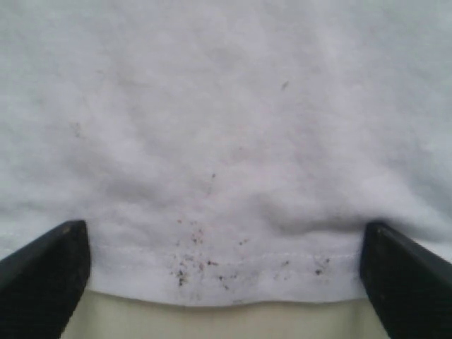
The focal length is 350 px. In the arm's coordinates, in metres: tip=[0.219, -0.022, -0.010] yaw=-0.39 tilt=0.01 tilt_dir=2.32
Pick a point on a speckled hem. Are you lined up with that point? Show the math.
Speckled hem: pixel (226, 271)
Where the gripper would land: (229, 246)
Offset right in the picture ≈ -0.001 m
Offset up in the picture ≈ -0.009 m
Picture right, in the arm's axes = (cos(yaw), sin(yaw)) = (cos(-0.39), sin(-0.39)) = (0.925, -0.380)
Picture up, in the arm's axes = (-sin(yaw), cos(yaw)) = (0.380, 0.925)
Move = offset right × picture right + offset up × picture up = -0.001 × (0.925, -0.380) + (-0.009) × (0.380, 0.925) = (-0.004, -0.008) m
New position = tip + move = (0.219, -0.022) + (-0.004, -0.008) = (0.215, -0.030) m
Length of the move = √((-0.004)² + (-0.008)²) = 0.009 m
Lined up (within 0.02 m)? 0.009 < 0.02, so yes
